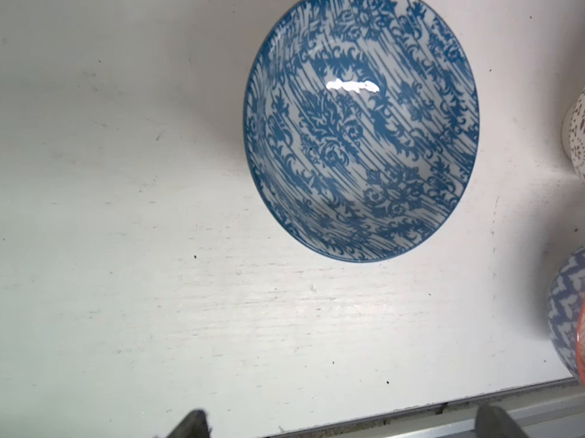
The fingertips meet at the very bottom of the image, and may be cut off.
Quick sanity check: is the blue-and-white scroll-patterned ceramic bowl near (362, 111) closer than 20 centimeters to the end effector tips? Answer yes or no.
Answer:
Yes.
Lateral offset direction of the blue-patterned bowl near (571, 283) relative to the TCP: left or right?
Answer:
right
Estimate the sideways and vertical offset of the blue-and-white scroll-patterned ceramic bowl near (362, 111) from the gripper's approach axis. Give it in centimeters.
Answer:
0.8 right, then 3.1 up
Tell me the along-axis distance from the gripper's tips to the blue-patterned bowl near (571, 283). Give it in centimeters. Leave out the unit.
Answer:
14.9
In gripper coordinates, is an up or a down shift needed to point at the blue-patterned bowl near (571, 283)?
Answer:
down
